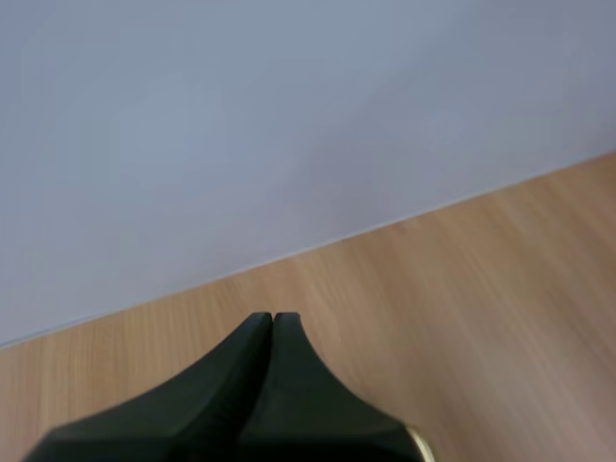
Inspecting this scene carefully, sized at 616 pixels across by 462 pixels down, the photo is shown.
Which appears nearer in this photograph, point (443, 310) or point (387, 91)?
point (387, 91)

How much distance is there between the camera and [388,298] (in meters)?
0.383

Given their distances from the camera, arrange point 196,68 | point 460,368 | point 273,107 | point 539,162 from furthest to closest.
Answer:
point 539,162 → point 460,368 → point 273,107 → point 196,68

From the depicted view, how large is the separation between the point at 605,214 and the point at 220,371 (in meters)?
0.476

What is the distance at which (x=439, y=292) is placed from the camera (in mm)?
381

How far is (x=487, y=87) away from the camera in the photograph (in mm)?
322

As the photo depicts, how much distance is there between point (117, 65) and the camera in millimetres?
200

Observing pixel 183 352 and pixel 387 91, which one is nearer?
pixel 387 91

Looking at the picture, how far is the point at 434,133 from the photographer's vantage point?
1.155 feet

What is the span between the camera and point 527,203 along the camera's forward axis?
0.421 meters

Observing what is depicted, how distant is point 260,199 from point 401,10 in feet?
0.621

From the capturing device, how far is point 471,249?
40.1 cm

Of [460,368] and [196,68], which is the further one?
[460,368]

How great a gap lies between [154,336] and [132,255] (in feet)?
0.294

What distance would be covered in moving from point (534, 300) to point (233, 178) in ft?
1.010

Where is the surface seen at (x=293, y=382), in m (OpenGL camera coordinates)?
(-0.003, -0.029, -0.074)

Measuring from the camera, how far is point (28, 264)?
0.312 meters

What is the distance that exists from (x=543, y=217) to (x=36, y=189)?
0.462 m

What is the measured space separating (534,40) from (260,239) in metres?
0.300

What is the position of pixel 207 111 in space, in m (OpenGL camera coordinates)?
(-0.064, 0.076, -0.245)

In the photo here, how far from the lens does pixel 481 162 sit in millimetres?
412

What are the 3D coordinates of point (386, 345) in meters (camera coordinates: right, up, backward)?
(0.074, -0.108, -0.361)

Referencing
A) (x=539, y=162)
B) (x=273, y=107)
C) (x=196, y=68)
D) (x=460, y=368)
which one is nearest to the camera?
(x=196, y=68)
